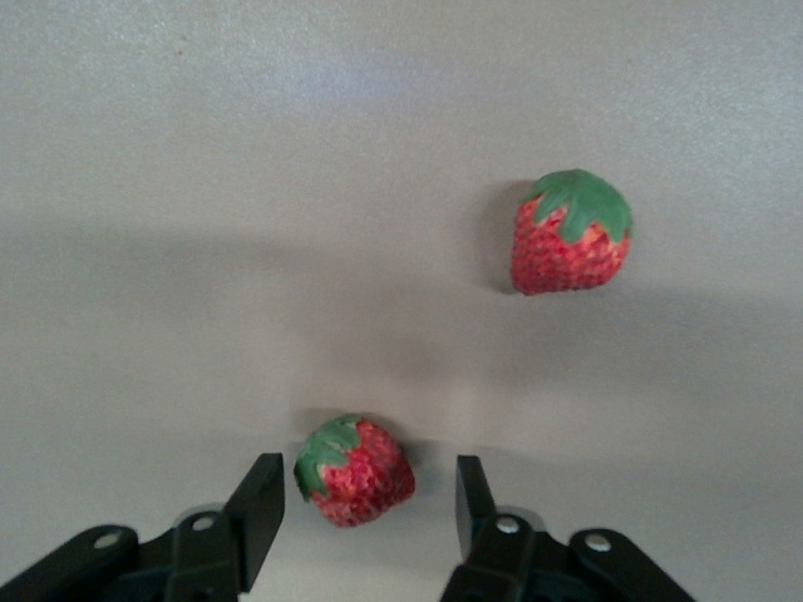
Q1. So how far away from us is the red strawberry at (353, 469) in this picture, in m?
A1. I'd say 0.143 metres.

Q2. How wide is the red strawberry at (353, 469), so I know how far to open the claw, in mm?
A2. Close to 33 millimetres.

